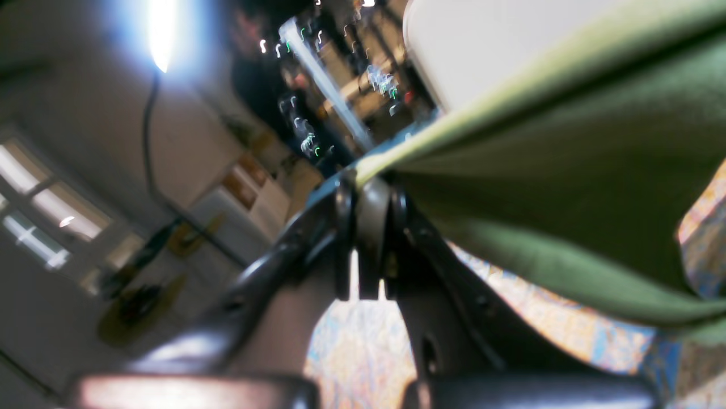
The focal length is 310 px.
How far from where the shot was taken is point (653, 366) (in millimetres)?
353

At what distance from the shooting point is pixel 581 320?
0.436 meters

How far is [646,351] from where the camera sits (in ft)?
1.207

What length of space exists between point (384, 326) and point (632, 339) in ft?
1.319

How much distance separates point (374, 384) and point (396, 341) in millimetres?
83

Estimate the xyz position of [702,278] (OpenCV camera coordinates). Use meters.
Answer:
(0.430, 0.091, 0.389)

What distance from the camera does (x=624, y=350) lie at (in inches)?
15.00

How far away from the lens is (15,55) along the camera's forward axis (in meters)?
2.916

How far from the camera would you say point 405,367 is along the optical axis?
0.537m

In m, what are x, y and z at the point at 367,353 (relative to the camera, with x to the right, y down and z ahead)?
(-0.002, 0.290, 0.614)

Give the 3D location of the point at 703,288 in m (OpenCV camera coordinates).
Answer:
(0.423, 0.102, 0.382)

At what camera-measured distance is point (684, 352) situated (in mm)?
345

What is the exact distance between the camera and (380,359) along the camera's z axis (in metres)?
0.582

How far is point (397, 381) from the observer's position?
0.526 meters
